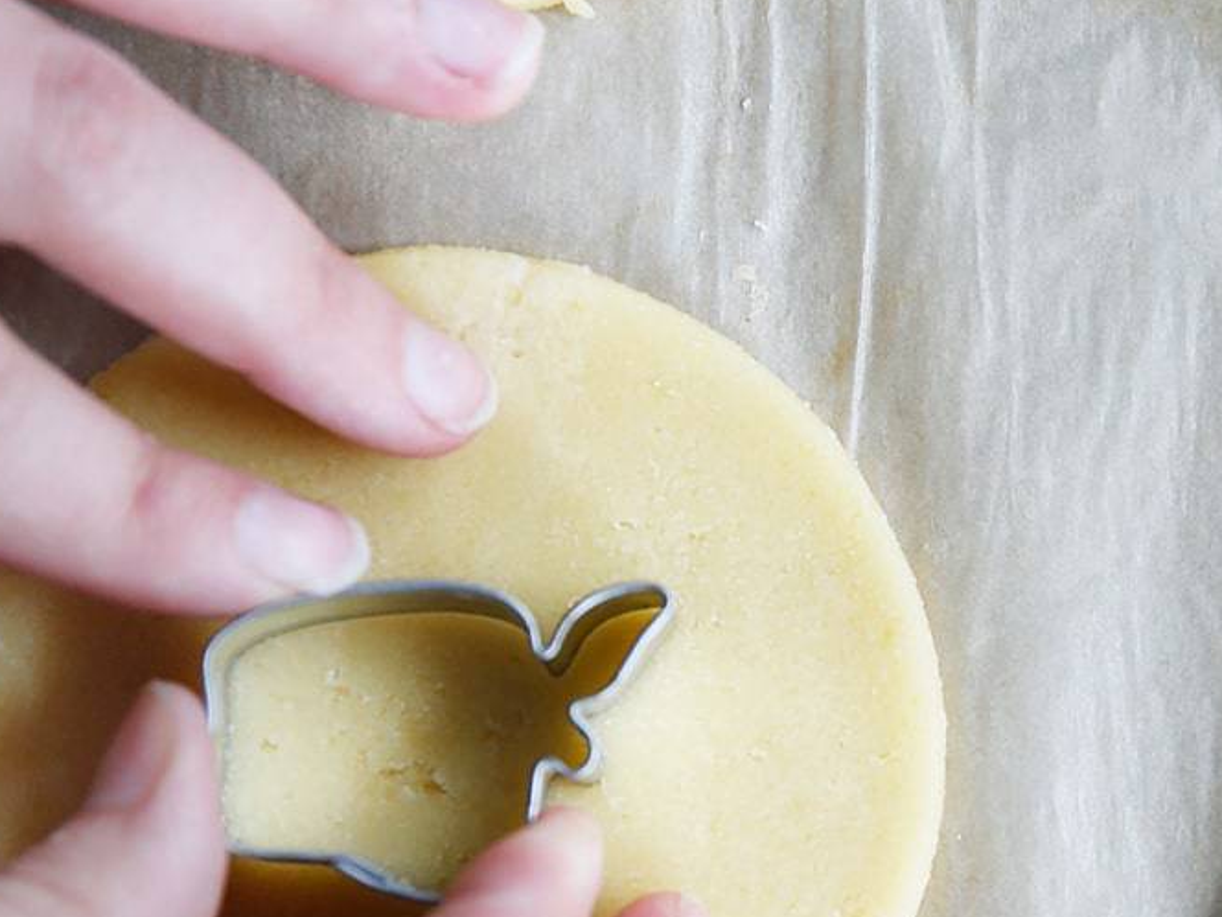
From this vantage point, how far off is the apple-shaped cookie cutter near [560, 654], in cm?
35.7
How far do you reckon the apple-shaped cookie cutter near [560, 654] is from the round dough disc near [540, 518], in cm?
1.6
